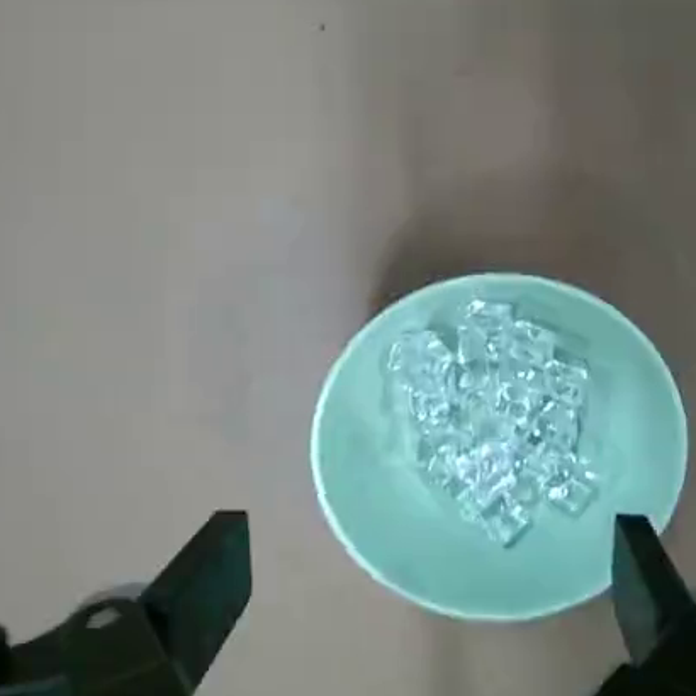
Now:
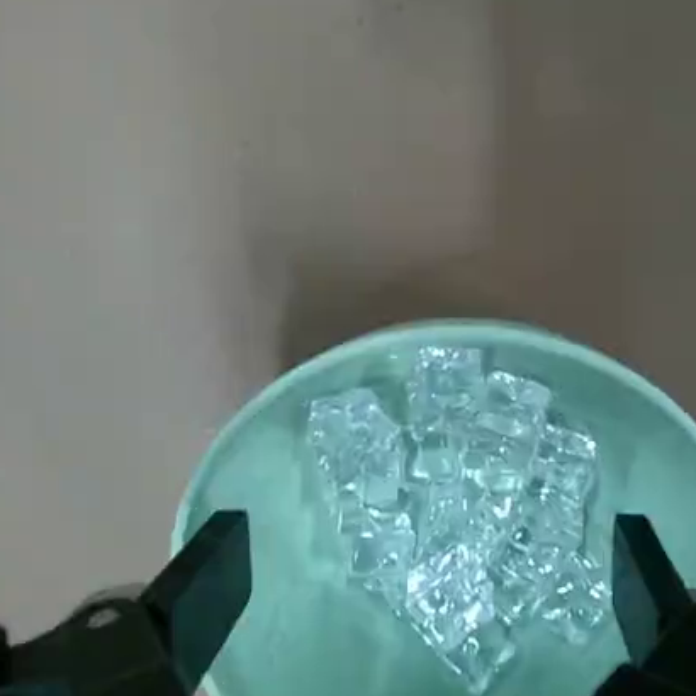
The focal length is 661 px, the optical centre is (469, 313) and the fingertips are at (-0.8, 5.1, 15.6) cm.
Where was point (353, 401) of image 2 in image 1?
[421, 338]
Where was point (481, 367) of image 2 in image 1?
[510, 316]
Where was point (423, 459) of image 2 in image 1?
[467, 379]
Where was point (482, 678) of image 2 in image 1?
[505, 535]
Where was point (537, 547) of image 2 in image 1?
[545, 445]
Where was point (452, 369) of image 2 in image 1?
[490, 317]
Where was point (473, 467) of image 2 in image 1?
[502, 385]
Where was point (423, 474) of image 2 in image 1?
[467, 390]
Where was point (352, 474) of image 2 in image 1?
[418, 391]
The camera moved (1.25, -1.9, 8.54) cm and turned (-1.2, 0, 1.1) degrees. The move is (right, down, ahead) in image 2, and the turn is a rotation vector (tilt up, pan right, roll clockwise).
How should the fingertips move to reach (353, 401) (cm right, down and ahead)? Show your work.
Match in image 1: (421, 338)
Lens distortion: small
Without the rotation = (421, 338) rotated by (1.2, 0, -1.1) degrees = (421, 325)
Parallax in y = 325 - 401 = -76 px
Pixels from centre = 325 - 313 = 12 px
Depth = (focal length × move down - pixels from centre × move ahead) / parallax = (661 × (-1.9) - 12 × 8.54) / (-76) = (-1255.9 - 102.48) / (-76) = -1358.38 / (-76) = 17.9 cm
Right of the camera = (x - centre x) × depth / focal length = (353 - 469) × 17.9 / 661 = -3.1 cm
Down from the camera = (y - centre y) × depth / focal length = (401 - 313) × 17.9 / 661 = 2.4 cm
Offset = (right, down, depth) - fingertips = (-3.1, 2.4, 17.9) - (-0.8, 5.1, 15.6) = (-2.3, -2.7, 2.3) cm
Would the fingertips close on that exact spot? no
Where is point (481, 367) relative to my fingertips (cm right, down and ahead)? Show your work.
Match in image 1: (510, 316)
Lens distortion: small
Without the rotation = (510, 316) rotated by (1.2, 0, -1.1) degrees = (510, 301)
Parallax in y = 301 - 367 = -66 px
Pixels from centre = 301 - 313 = -12 px
Depth = (focal length × move down - pixels from centre × move ahead) / parallax = (661 × (-1.9) - (-12) × 8.54) / (-66) = (-1255.9 - (-102.48)) / (-66) = -1153.42 / (-66) = 17.5 cm
Right of the camera = (x - centre x) × depth / focal length = (481 - 469) × 17.5 / 661 = 0.3 cm
Down from the camera = (y - centre y) × depth / focal length = (367 - 313) × 17.5 / 661 = 1.4 cm
Offset = (right, down, depth) - fingertips = (0.3, 1.4, 17.5) - (-0.8, 5.1, 15.6) = (1.1, -3.7, 1.9) cm
Would the fingertips close on that exact spot? no
